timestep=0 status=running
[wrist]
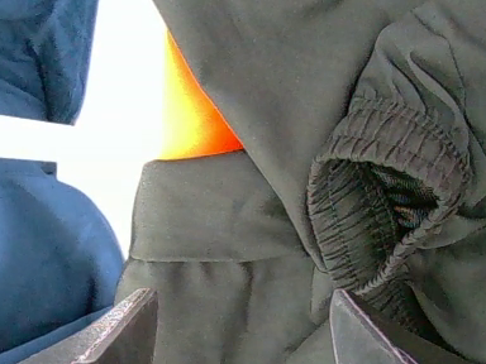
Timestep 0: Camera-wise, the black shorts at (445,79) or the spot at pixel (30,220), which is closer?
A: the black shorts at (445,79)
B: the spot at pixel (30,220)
A

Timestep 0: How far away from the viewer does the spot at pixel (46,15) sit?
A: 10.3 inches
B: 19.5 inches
B

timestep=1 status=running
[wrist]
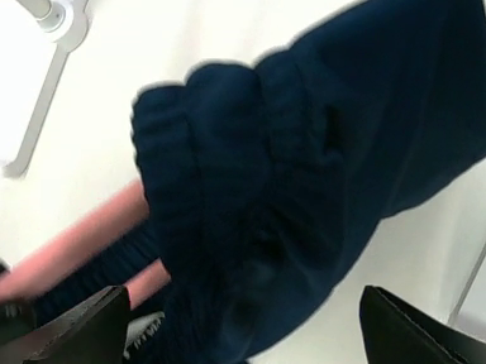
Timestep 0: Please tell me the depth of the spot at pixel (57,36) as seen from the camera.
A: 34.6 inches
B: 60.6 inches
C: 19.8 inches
C

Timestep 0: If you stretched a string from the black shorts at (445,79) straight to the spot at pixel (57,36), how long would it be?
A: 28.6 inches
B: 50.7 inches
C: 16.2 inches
C

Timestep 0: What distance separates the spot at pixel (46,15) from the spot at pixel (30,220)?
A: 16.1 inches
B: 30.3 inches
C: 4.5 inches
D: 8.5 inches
D

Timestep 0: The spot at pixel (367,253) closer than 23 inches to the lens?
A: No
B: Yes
B

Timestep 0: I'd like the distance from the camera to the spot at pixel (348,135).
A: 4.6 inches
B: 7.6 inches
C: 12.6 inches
B

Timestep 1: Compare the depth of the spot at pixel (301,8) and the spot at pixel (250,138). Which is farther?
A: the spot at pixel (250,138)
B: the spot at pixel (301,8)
B

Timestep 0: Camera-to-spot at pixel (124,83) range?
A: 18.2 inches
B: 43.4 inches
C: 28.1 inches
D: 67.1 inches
A

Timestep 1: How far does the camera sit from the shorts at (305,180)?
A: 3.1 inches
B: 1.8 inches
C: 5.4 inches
C

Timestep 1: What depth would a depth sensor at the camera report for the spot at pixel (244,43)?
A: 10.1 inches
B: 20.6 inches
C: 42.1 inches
B

